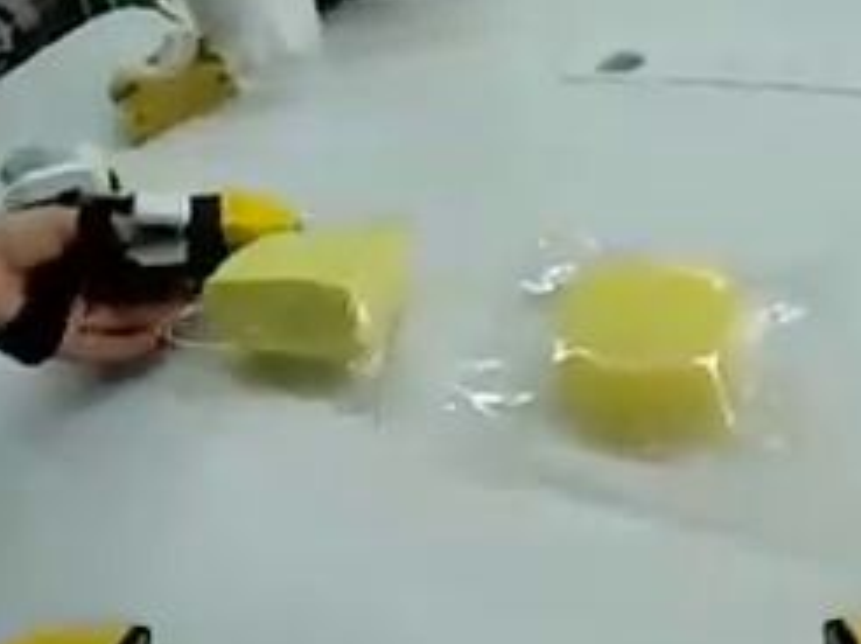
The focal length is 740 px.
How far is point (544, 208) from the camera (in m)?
0.435
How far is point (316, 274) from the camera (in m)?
0.342
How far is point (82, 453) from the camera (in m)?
0.363
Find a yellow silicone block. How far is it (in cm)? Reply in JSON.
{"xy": [642, 330], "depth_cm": 28.6}
